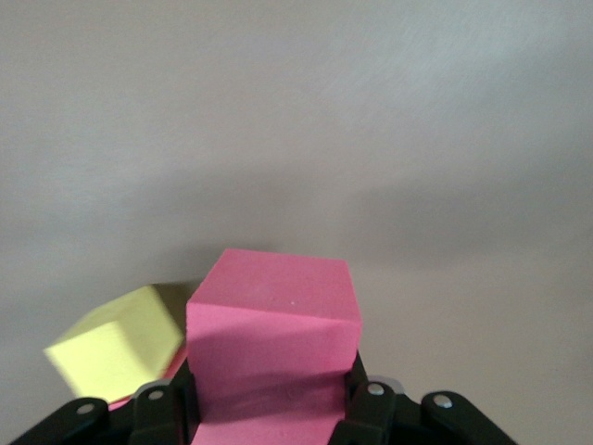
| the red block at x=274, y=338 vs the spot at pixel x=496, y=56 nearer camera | red block at x=274, y=338 |
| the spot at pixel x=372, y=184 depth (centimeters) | 28.5 |
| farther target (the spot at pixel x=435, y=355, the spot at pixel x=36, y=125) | spot at pixel x=435, y=355 |
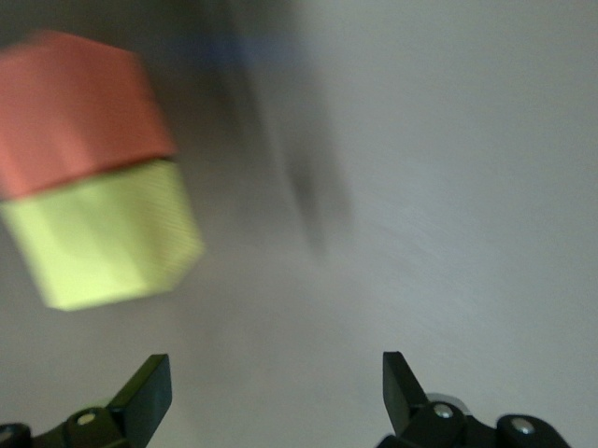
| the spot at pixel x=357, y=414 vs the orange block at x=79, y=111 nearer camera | orange block at x=79, y=111 |
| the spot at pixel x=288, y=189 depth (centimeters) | 22.6 |
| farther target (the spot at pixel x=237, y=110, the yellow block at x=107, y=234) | spot at pixel x=237, y=110 |
